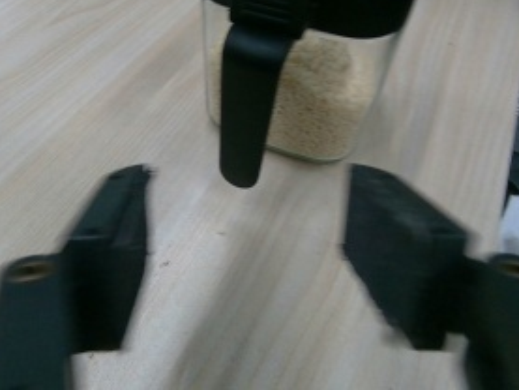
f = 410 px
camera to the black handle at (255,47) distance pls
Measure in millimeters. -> From the viewpoint of this photo, the black handle at (255,47) is 116 mm away.
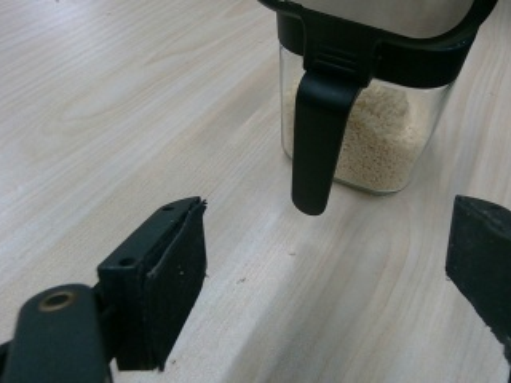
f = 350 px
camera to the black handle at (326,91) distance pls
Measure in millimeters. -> From the viewpoint of this photo, the black handle at (326,91) is 111 mm away.
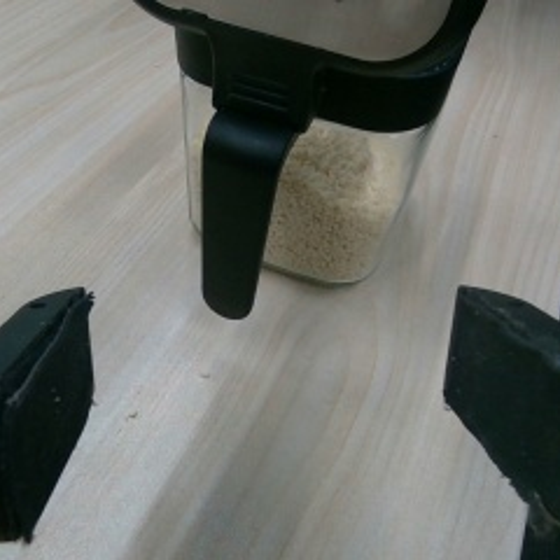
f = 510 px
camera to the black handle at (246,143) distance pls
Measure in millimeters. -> From the viewpoint of this photo, the black handle at (246,143) is 112 mm away.
